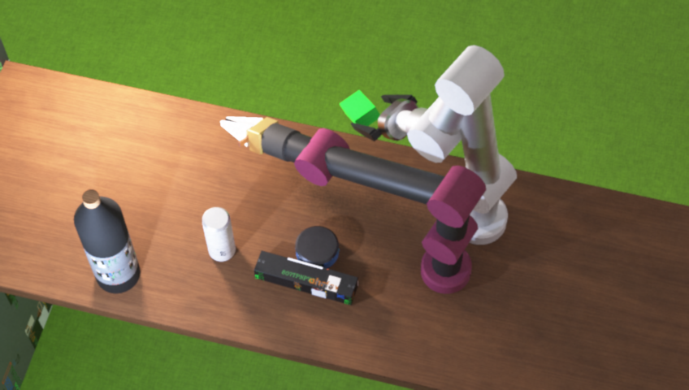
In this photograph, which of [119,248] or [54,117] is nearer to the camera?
[119,248]

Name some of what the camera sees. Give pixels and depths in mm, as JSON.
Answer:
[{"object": "block", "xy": [360, 109], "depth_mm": 2706}, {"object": "box", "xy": [306, 277], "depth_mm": 2639}]

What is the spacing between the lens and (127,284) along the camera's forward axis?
8.702 feet

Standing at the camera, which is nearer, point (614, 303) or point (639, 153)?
point (614, 303)

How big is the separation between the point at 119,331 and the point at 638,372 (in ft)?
4.901

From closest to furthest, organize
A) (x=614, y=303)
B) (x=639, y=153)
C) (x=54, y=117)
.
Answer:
(x=614, y=303)
(x=54, y=117)
(x=639, y=153)

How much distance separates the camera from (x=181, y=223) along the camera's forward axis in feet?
8.992

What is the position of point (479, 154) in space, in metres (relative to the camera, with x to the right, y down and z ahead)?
(0.244, -0.072, 2.479)

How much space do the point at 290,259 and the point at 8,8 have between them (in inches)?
70.32

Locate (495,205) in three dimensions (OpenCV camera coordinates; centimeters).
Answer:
(28.8, 1.9, 262.9)

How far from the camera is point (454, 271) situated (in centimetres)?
262.5

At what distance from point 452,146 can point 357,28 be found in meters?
1.603

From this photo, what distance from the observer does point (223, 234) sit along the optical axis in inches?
102.38

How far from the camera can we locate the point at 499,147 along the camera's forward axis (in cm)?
380.6

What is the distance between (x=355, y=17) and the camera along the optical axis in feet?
13.204

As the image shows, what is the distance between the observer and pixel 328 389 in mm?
3469

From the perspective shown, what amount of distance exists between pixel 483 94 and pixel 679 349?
2.178ft

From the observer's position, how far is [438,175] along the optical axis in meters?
2.426
